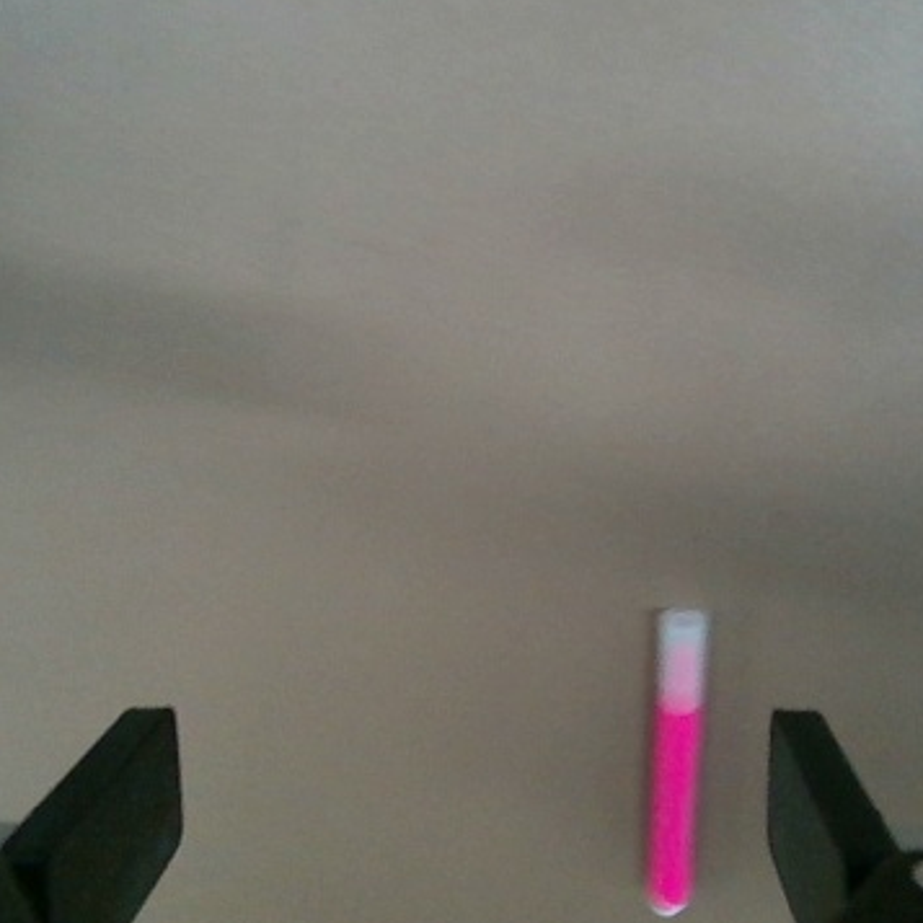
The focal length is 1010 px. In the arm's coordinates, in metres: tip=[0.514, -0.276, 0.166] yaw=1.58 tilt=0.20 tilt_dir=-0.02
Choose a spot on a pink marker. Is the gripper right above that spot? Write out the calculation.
Pink marker: at (681, 629)
Where the gripper would land: (508, 434)
Offset right in the image ~ 0.059 m
Offset up in the image ~ -0.074 m
Image right, in the arm's axes = (cos(yaw), sin(yaw)) = (cos(1.58), sin(1.58)) = (-0.009, 1.000)
Image up, in the arm's axes = (-sin(yaw), cos(yaw)) = (-1.000, -0.009)
Move = offset right * image right + offset up * image up = 0.059 * (-0.009, 1.000) + (-0.074) * (-1.000, -0.009) = (0.073, 0.060) m
Goal = tip + move = (0.514, -0.276) + (0.073, 0.060) = (0.587, -0.216) m
Distance to move = sqrt(0.073**2 + 0.060**2) = 0.094 m
Lined up (within 0.02 m)? 0.094 >= 0.02, so no
